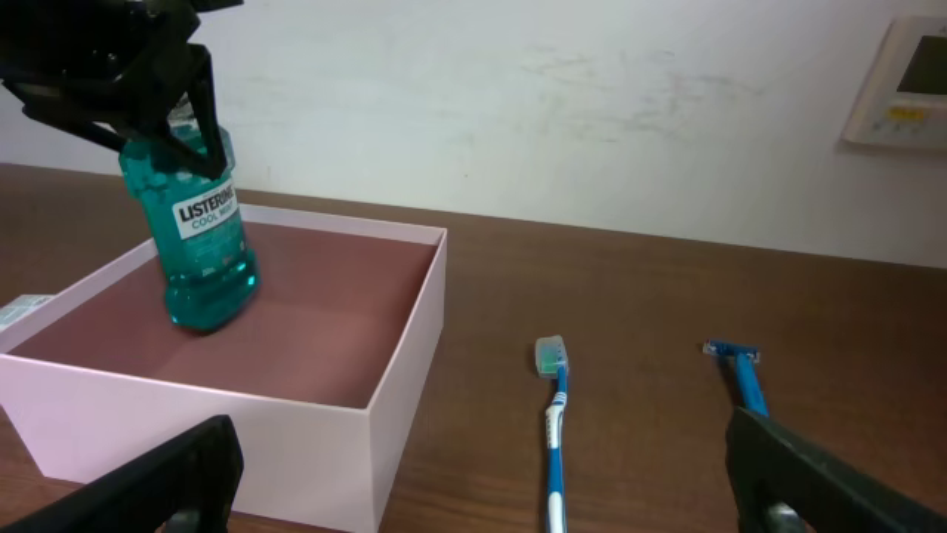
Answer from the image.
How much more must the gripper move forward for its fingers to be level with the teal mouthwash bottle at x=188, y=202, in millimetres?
220 mm along the approach axis.
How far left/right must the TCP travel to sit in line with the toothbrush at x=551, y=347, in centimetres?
Approximately 6.2 cm to the right.
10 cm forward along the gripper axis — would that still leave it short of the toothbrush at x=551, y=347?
yep
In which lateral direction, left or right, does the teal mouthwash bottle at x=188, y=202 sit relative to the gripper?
Left for the teal mouthwash bottle at x=188, y=202.
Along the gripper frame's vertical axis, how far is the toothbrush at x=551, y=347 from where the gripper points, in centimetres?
It's 14.2 cm down in the gripper's frame.
